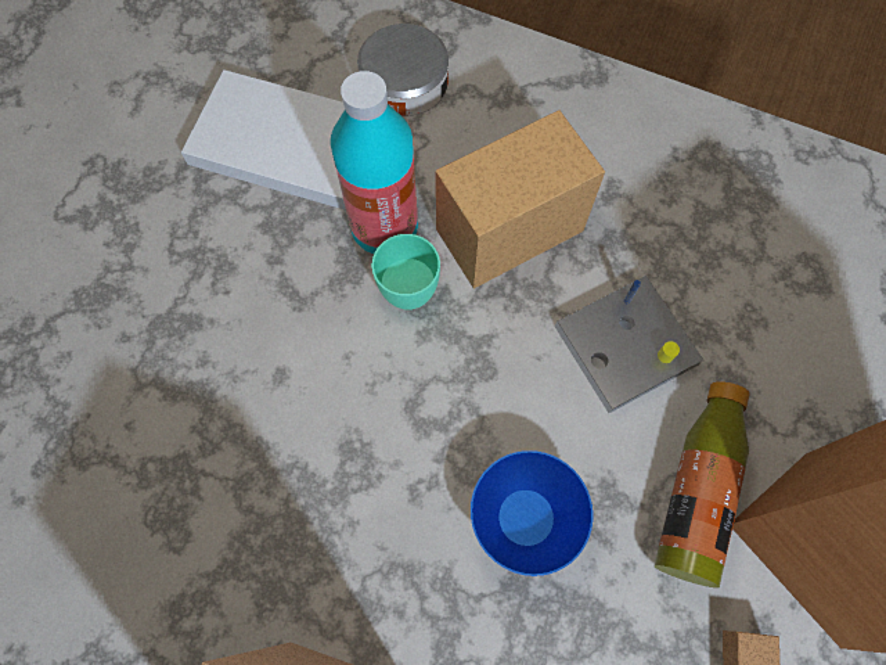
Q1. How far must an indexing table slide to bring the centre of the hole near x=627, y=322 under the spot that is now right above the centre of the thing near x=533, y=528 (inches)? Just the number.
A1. 7.1

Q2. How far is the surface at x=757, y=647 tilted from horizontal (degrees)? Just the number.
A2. 0

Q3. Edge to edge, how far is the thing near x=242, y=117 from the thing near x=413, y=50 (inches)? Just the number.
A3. 0.5

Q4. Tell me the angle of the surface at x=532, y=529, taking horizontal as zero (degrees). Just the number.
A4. 0

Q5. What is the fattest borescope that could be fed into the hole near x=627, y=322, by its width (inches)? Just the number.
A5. 0.5

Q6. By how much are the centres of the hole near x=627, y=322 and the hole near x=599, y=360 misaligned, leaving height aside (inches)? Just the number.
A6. 1.6

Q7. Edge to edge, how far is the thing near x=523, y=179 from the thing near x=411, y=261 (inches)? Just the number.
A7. 0.8

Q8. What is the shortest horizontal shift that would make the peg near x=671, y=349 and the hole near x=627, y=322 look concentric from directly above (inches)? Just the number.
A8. 1.6

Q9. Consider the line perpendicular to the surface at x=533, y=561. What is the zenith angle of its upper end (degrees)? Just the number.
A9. 59

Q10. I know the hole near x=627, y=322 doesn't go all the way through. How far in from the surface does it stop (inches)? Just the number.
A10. 0.5

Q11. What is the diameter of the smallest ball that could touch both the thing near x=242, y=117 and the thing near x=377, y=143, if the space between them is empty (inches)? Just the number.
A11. 0.2

